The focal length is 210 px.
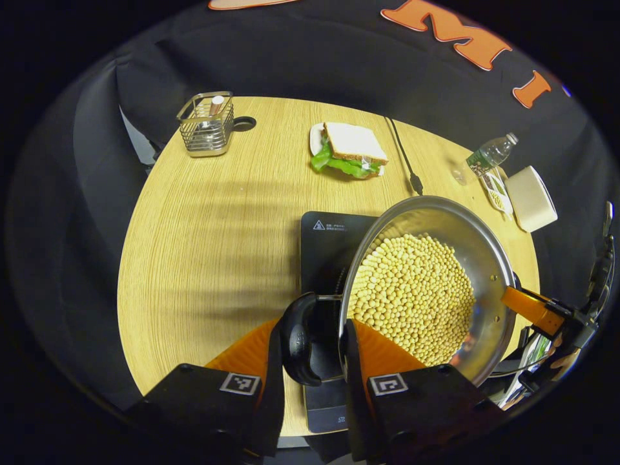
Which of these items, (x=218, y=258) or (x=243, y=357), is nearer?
(x=243, y=357)

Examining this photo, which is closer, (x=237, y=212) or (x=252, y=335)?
(x=252, y=335)

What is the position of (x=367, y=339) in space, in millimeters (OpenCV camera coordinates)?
(33, 71, 103)

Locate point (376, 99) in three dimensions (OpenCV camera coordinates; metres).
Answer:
(0.173, -0.399, 0.419)

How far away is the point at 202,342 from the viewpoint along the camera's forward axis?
7.71 inches

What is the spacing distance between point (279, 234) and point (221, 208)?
0.316 ft

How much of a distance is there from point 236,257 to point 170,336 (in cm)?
15.4

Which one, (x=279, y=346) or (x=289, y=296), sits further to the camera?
(x=289, y=296)

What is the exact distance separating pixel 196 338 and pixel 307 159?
35.6cm

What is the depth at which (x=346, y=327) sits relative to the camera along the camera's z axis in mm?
116

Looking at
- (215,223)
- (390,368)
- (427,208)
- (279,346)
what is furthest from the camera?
(215,223)

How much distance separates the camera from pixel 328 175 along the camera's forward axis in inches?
13.35

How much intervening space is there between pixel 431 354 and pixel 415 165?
0.430m

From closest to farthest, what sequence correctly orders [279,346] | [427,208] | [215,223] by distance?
[279,346]
[427,208]
[215,223]

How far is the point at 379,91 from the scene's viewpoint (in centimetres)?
38.6

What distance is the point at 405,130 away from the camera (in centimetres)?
47.4

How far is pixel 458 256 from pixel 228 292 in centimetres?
30.8

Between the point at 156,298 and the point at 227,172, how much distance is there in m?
0.240

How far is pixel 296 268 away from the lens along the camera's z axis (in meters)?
0.262

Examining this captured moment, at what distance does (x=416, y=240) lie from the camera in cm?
22.7

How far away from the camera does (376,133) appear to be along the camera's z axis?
0.430 metres

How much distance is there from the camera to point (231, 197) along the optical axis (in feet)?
0.932

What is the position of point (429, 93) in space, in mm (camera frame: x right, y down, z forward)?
(309, -414, 354)
